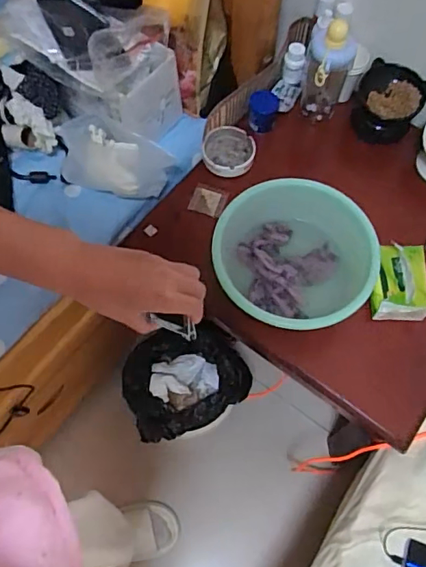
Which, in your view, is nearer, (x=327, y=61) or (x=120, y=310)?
(x=120, y=310)

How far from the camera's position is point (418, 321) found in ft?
2.693

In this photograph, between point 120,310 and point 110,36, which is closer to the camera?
point 120,310

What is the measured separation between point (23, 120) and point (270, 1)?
0.484m

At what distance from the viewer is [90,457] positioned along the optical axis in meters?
1.172

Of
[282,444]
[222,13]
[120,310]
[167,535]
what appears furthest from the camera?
[282,444]

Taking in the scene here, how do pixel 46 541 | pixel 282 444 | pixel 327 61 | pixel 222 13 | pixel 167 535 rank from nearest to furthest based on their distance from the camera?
pixel 46 541
pixel 327 61
pixel 222 13
pixel 167 535
pixel 282 444

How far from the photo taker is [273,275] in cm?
82.1

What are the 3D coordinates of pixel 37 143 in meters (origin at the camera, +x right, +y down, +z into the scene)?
(-0.309, -0.246, 0.913)

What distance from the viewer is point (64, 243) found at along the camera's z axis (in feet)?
1.374

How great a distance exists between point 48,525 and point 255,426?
0.929 m

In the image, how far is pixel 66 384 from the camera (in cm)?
108.3

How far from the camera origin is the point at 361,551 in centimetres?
74.2

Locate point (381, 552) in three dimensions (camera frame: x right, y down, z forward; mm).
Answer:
(254, 407, 731)

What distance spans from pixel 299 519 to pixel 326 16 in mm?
1045

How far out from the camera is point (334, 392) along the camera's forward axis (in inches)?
31.70

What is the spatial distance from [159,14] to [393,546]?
0.920 metres

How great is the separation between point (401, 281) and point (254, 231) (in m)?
0.257

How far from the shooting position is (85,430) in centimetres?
118.0

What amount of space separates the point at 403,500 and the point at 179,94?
0.813 meters

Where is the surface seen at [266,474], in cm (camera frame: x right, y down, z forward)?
(12.8, 45.2, 116.6)

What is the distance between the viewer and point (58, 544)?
1.059 ft

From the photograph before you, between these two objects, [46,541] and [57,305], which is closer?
[46,541]
